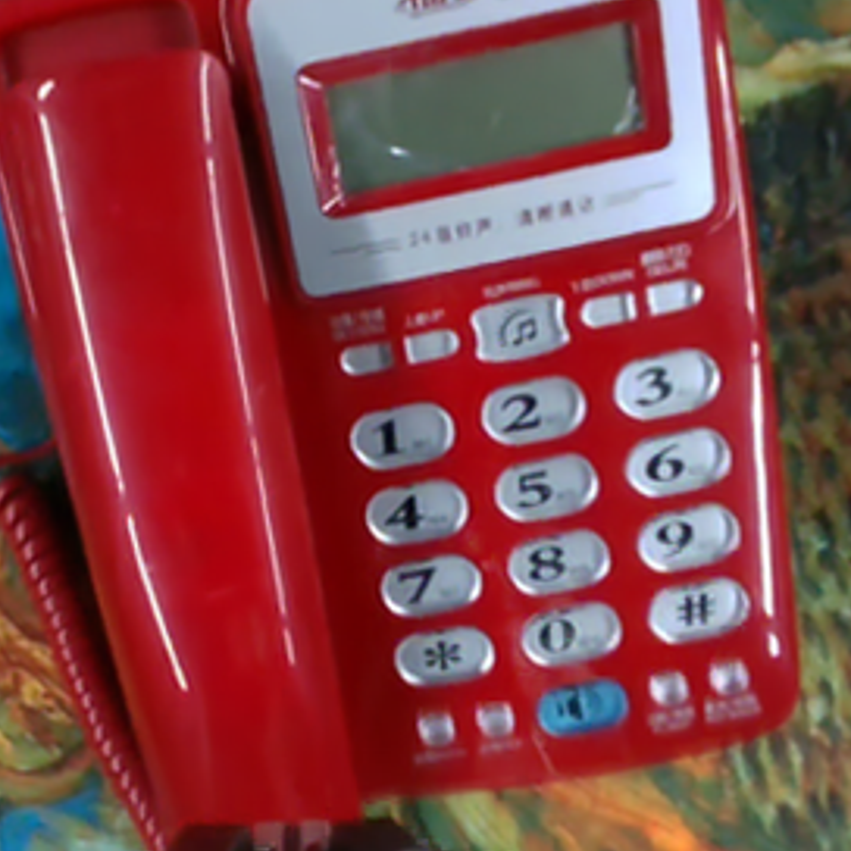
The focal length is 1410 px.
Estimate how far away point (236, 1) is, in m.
0.300
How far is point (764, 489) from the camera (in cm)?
32.6
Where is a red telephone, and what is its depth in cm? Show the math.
Pixel: (364, 136)
Opposite edges: (50, 416), (757, 297)
Size in the image = √((757 − 50)² + (416 − 297)²) = 717 px
Physical size ≈ 15.9 cm
Depth = focal length × physical size ÷ size in the image = 1410 × 15.9 ÷ 717 = 31.3 cm
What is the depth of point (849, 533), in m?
0.361
